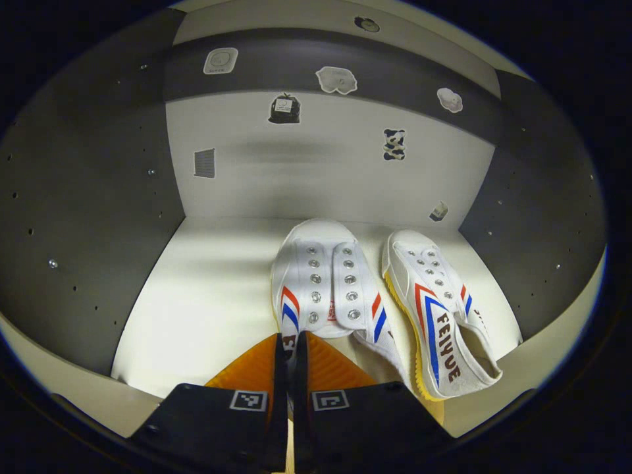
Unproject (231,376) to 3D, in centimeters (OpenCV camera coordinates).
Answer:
(-3.5, 7.2, 6.9)

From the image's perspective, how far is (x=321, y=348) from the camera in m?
0.10

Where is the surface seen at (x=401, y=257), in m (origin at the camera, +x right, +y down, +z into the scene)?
(0.082, 0.021, 0.189)

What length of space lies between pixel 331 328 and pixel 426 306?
0.257 ft

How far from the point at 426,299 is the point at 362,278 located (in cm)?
6.0

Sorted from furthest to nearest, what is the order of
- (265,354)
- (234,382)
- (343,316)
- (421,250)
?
(421,250), (343,316), (265,354), (234,382)

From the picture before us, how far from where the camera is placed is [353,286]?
159 millimetres

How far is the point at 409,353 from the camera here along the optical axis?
0.14m

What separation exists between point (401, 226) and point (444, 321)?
0.21 m

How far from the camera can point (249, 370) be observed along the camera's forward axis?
76 millimetres

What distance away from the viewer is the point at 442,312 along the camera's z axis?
0.13 meters

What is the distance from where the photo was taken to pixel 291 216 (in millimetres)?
285

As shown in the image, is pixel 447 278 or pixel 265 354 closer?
pixel 265 354

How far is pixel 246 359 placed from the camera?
0.293 feet

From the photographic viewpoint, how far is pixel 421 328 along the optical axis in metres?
0.13

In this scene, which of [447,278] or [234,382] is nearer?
[234,382]

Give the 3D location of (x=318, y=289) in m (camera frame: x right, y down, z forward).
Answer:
(0.002, 0.045, 0.155)

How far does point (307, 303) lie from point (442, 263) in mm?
149

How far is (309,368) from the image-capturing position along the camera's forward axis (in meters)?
0.08

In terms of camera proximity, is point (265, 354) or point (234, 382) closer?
point (234, 382)

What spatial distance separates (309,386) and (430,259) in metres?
0.18

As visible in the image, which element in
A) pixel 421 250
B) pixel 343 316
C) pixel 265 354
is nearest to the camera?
pixel 265 354
